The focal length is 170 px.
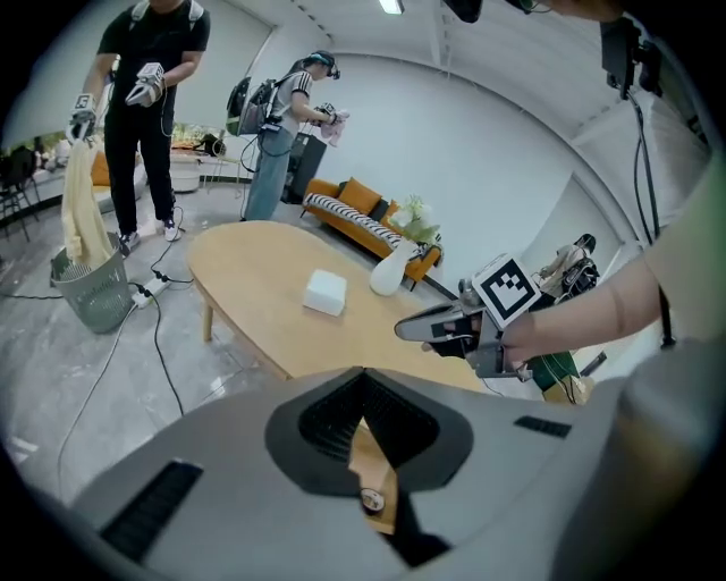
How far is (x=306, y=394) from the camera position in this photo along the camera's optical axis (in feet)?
0.23

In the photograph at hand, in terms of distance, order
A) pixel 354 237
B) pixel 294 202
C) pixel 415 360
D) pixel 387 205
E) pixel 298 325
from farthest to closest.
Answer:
pixel 294 202 → pixel 387 205 → pixel 354 237 → pixel 415 360 → pixel 298 325

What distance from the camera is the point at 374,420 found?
0.292 ft

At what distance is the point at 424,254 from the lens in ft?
5.48

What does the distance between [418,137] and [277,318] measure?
8.478 feet

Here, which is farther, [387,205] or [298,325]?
[387,205]

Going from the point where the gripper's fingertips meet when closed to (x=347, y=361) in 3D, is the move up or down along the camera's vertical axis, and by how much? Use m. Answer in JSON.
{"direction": "down", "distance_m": 0.092}

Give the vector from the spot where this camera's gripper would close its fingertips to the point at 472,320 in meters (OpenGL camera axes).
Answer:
(0.130, 0.013, -0.080)

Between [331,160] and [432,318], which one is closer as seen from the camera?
[432,318]

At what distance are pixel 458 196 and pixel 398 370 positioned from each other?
89.43 inches

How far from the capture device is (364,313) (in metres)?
0.46

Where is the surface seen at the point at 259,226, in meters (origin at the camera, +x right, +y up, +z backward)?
(-0.377, 0.229, -0.565)

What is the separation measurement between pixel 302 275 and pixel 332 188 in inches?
82.83

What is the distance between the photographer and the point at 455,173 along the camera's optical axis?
5.689 ft

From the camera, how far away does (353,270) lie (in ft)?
2.04

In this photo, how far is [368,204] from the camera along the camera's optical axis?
2.10 metres

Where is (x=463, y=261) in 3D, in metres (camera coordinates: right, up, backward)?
(1.353, 0.350, -2.068)

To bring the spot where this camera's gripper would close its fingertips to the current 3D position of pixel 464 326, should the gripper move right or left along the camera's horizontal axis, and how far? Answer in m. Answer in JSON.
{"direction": "right", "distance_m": 0.123}

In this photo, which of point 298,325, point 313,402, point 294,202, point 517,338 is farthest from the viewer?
point 294,202

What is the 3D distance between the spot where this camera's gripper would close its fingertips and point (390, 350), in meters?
0.31

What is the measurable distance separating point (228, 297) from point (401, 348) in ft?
1.35

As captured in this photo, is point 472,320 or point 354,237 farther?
point 354,237

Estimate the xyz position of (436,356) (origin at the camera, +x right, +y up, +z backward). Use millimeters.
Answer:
(215, -198, -451)

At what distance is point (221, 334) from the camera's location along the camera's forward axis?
0.62 metres

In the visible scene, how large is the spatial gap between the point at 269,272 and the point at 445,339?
1.369ft

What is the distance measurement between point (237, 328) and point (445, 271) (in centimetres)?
238.8

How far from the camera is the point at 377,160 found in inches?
79.47
